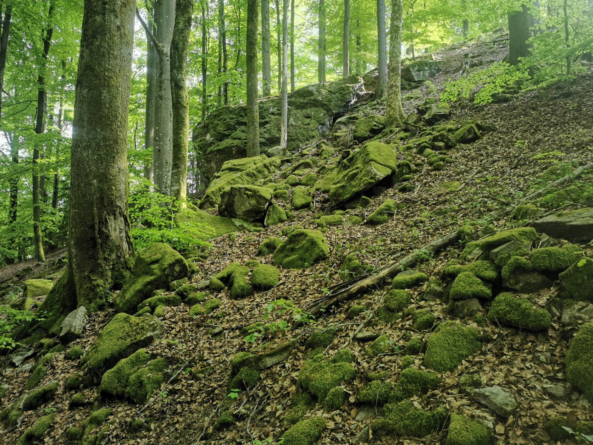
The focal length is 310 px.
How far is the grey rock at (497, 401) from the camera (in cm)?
240.4
